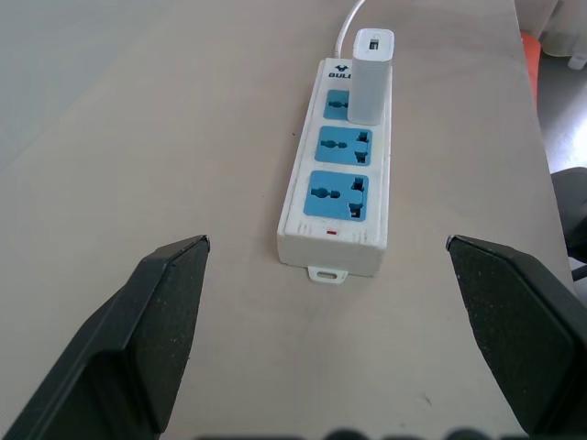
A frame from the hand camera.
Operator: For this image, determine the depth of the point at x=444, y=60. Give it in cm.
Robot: It's roughly 33.3 centimetres from the lens.
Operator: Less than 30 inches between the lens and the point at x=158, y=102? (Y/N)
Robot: Y.
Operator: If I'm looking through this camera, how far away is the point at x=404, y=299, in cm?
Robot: Depth: 19.6 centimetres.
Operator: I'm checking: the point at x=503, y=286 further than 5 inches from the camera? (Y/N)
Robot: N.
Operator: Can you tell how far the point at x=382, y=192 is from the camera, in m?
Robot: I'd estimate 0.193 metres.
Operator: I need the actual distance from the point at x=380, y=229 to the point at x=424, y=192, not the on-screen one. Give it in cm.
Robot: It comes to 7.7 centimetres.
